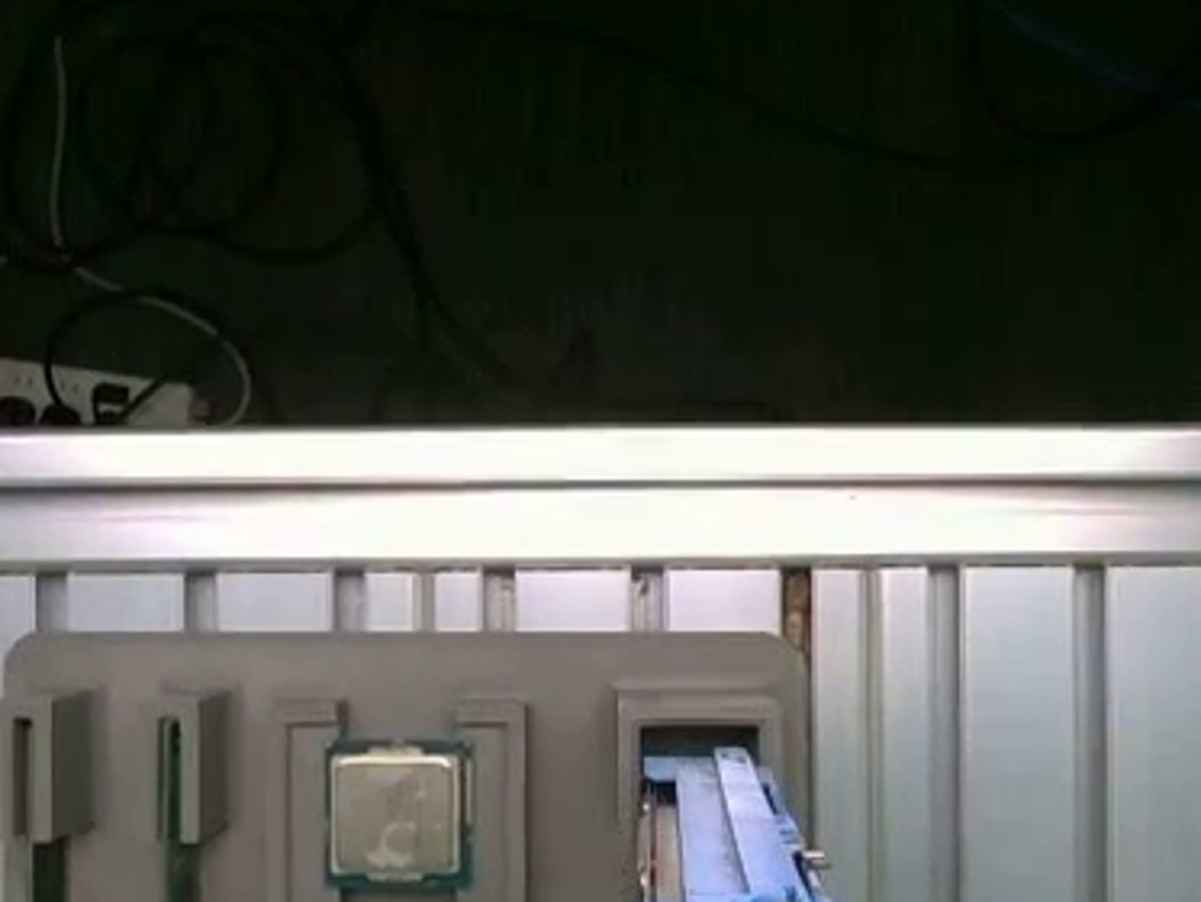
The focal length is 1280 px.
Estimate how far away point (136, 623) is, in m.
0.34
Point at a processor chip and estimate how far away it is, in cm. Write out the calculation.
Pixel: (394, 797)
Edges: (397, 745), (397, 887)
Apparent span = 887 - 745 = 142 px
True span: about 3.6 cm
Depth = focal length * true span / apparent span = 1280 * 3.6 / 142 = 32.5 cm
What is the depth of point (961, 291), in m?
1.19
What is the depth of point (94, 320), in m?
1.17
